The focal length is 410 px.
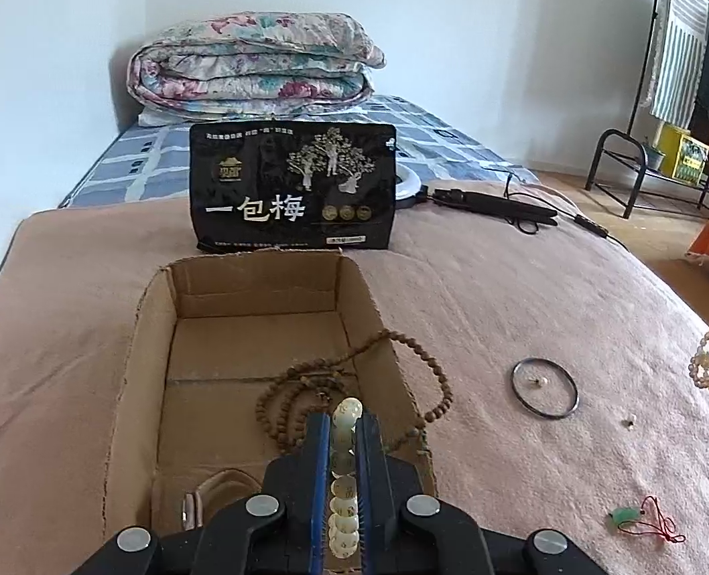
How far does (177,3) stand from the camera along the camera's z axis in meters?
1.19

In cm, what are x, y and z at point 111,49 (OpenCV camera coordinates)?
(-65.5, -67.9, 86.3)

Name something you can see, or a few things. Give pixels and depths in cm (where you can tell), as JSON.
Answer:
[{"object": "open brown cardboard box", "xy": [149, 367], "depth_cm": 27.6}, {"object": "black printed snack bag", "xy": [293, 185], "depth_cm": 46.1}, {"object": "long brown wooden bead string", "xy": [297, 385]}]

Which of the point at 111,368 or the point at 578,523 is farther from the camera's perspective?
the point at 111,368

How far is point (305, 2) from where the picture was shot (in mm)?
1345

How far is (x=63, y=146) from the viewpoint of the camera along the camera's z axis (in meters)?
0.63

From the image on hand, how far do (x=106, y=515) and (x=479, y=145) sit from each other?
117.0 centimetres

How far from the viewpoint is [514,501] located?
249mm

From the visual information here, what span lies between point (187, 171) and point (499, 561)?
2.610 feet

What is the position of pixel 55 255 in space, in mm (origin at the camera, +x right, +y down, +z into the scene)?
(-386, -50, 438)

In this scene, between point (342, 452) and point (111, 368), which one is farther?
point (111, 368)

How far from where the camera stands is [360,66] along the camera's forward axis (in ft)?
3.66

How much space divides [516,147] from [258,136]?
1909 mm

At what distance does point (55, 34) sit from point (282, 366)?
0.76m

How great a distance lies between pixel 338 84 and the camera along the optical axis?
1.15 meters

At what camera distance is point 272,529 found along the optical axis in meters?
0.07

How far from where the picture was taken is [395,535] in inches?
2.84

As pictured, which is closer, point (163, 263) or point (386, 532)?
point (386, 532)
